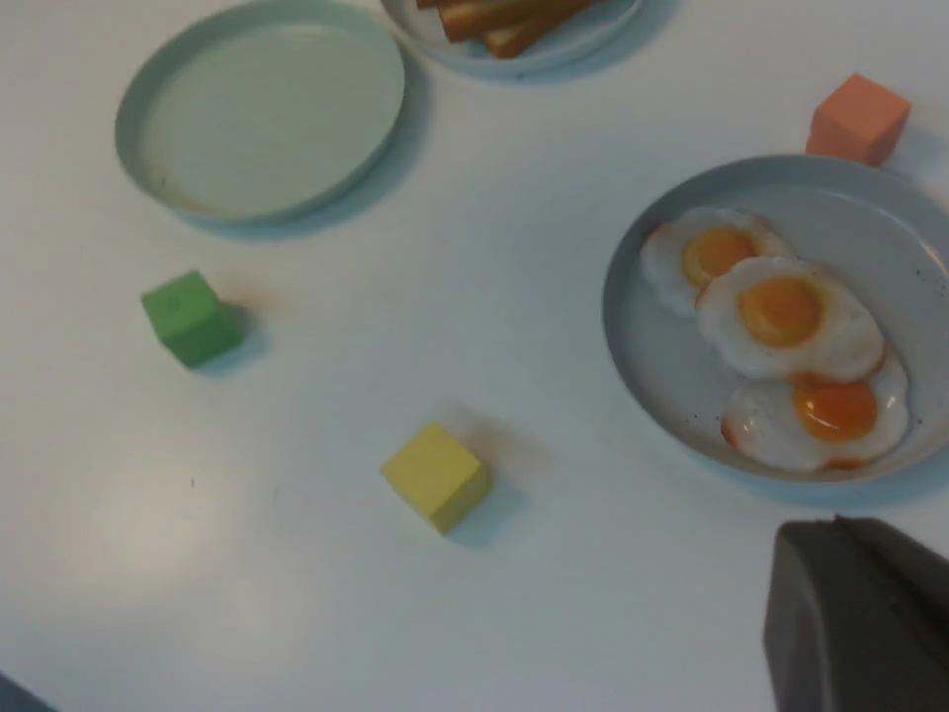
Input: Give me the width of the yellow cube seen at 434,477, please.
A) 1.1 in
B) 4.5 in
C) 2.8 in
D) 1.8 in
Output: D
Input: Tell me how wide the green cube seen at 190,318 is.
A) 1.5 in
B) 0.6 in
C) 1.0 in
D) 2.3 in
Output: A
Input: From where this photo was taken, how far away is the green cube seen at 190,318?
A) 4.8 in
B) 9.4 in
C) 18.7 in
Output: C
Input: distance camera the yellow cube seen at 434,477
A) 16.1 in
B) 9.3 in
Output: A
